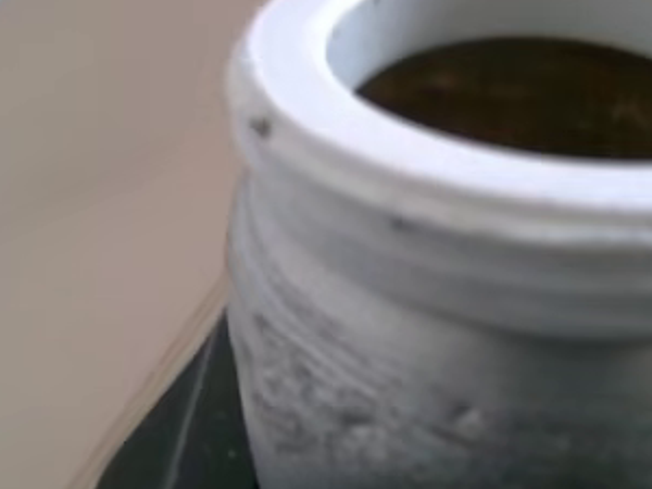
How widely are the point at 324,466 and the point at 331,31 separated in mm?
29

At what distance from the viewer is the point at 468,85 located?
0.067m

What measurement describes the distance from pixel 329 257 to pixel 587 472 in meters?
0.021

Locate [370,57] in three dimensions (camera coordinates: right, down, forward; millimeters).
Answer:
(3, -14, 62)

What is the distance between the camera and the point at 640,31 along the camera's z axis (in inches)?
2.48

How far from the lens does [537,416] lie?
0.168 ft

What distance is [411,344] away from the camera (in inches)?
2.04

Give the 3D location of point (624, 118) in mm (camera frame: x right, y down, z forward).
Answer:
(24, -10, 67)

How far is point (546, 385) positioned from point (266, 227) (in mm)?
20

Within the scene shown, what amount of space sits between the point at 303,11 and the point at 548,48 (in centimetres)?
2.0

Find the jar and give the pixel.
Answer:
[566,364]

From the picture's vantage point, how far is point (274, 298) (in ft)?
0.185

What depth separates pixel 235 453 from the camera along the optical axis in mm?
66

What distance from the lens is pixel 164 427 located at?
70mm

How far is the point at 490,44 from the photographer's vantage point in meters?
0.066
